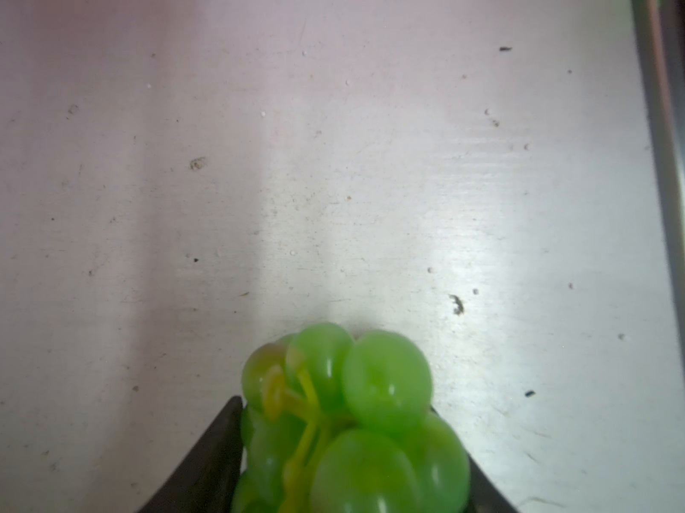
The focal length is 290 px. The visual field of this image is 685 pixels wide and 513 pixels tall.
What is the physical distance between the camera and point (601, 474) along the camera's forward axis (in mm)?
106

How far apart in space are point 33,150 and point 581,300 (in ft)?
0.78

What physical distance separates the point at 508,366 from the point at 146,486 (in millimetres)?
142

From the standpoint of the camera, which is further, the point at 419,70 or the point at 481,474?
the point at 419,70

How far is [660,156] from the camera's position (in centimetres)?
11.7

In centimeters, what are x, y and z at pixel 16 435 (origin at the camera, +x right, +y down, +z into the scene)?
(-13.2, 6.8, 10.7)

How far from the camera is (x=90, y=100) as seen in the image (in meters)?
0.12

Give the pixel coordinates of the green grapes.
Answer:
(354, 422)

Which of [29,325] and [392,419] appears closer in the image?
[392,419]

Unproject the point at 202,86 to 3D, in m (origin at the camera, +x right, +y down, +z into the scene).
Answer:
(-0.063, -0.071, 0.124)

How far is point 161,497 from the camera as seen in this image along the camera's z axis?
0.212 feet

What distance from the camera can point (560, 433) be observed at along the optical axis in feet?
0.35

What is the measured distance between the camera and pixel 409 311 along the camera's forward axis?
11.2 cm

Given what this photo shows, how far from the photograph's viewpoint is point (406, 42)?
12.4 centimetres

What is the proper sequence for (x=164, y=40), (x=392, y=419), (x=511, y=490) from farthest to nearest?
(x=164, y=40), (x=511, y=490), (x=392, y=419)

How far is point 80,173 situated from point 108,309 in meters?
0.06

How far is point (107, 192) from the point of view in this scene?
0.12 m

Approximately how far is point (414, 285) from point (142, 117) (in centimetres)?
13.7
